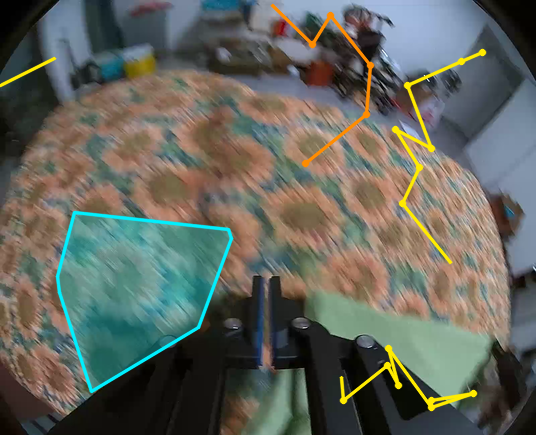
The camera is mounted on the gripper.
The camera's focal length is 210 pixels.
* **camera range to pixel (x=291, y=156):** 22 cm.
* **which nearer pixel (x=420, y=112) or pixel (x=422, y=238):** Pixel (x=422, y=238).
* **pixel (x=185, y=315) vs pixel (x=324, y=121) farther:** Pixel (x=324, y=121).
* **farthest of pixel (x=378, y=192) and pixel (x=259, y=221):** Pixel (x=378, y=192).
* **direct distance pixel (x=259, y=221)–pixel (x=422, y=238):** 21 cm.
